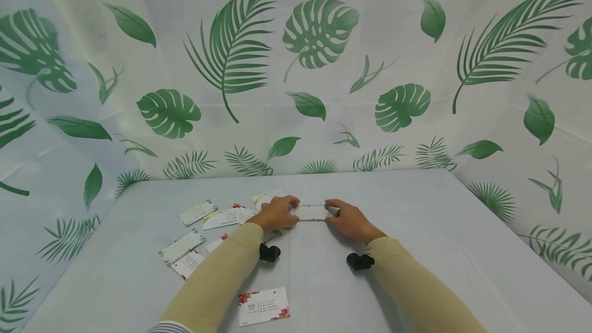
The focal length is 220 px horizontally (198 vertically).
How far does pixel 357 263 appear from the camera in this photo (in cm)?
44.3

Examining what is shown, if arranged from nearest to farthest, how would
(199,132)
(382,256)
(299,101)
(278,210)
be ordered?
(382,256)
(278,210)
(299,101)
(199,132)

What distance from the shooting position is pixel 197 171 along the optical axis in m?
0.71

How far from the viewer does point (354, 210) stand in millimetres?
487

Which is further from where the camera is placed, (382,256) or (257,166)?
(257,166)

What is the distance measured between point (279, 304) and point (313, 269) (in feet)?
0.32

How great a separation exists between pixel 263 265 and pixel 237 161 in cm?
34.5

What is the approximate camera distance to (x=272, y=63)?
489mm

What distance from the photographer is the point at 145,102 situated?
53.3 cm

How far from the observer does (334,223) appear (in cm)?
51.6

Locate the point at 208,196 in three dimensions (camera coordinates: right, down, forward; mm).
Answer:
(-225, 95, 639)

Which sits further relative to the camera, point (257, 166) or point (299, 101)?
point (257, 166)

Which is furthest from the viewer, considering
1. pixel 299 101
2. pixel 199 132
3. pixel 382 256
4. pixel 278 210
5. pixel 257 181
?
pixel 257 181

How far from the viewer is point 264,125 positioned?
23.52 inches

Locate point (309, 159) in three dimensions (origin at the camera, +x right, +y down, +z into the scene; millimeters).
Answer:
(70, -23, 683)

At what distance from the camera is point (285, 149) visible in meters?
0.65

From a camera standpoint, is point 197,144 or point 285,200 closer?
point 285,200

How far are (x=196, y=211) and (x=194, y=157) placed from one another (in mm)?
185

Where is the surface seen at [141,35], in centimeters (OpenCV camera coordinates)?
(-29.4, -29.4, 45.2)

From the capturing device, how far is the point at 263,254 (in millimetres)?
443

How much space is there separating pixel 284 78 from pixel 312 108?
0.10 meters

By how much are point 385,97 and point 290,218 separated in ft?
1.31

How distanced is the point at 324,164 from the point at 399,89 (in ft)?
0.99
